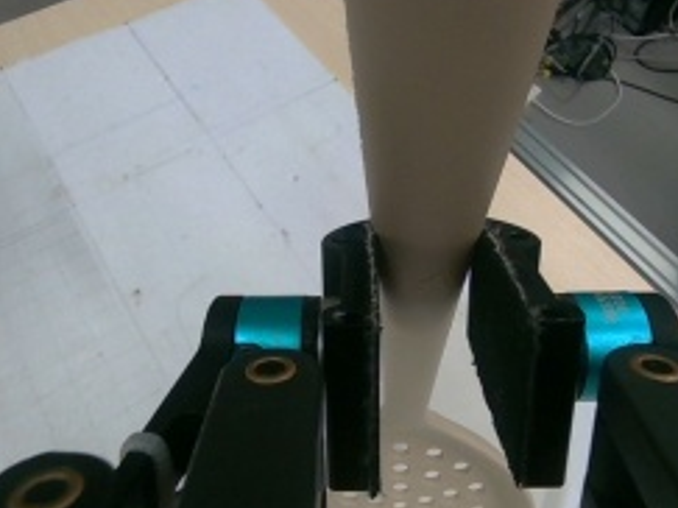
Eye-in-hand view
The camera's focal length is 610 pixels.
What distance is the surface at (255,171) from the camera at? Estimated at 51.5 centimeters.
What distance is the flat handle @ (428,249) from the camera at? Estimated at 9.3 centimeters.
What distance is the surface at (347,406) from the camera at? Estimated at 7.9 centimeters.
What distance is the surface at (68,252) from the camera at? Estimated at 48.0 centimeters.
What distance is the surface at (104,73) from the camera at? Estimated at 58.6 centimeters.
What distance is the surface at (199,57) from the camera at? Estimated at 59.3 centimeters.
